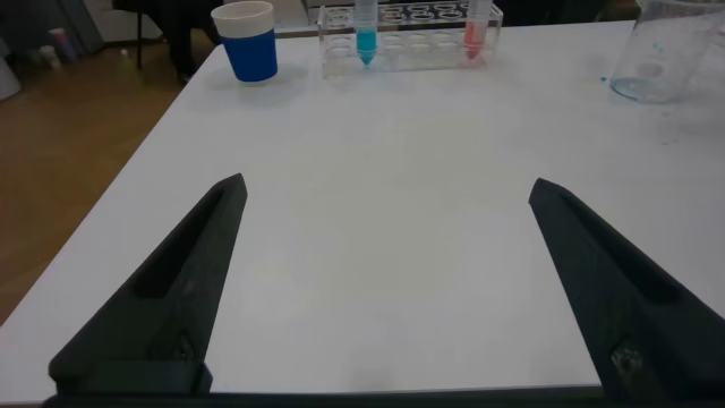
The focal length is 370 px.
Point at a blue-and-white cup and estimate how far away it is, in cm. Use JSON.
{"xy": [253, 66], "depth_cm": 48.1}
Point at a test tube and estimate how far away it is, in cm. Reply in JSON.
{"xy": [368, 33], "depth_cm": 48.0}
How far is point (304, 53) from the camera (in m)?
0.579
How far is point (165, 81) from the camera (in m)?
2.256
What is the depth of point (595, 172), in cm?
33.7
